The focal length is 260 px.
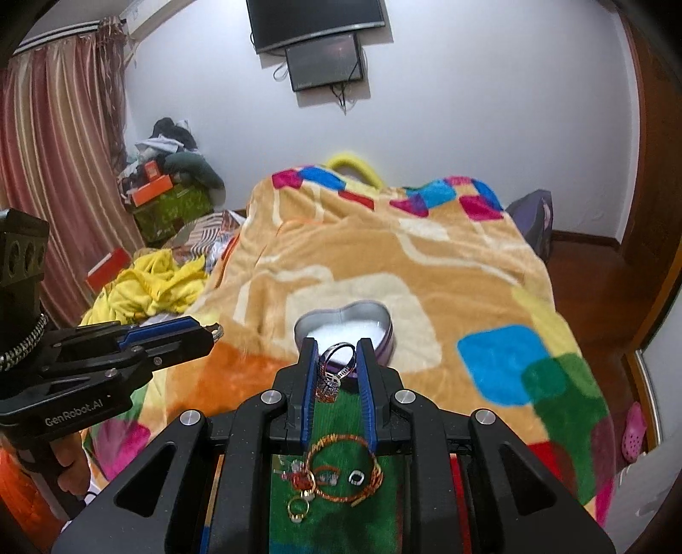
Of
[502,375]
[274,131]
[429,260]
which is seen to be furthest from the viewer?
[274,131]

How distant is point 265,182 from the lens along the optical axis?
2.417 feet

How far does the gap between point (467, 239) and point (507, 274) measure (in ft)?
0.539

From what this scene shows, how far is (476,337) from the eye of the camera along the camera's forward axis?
0.247 metres

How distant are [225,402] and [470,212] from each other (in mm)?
697

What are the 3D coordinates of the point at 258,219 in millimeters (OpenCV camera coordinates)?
(-205, -173, 693)

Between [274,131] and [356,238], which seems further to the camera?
[274,131]

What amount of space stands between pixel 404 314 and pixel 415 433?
24.6cm

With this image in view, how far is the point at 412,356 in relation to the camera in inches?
9.75

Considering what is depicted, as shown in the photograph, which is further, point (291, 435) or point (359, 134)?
point (359, 134)

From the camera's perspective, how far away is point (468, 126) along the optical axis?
3.628ft

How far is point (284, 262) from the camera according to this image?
0.431 m

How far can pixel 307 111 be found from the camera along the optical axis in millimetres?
1280

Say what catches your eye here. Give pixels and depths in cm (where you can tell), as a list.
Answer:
- gold ring [297, 508]
- orange bangle [345, 469]
- blanket [426, 264]: 35.7 cm

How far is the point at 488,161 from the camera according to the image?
1.190 metres

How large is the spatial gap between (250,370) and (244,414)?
20.8cm

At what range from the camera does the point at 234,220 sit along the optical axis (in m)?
1.061

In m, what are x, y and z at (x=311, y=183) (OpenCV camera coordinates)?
(-0.057, -0.270, 0.683)
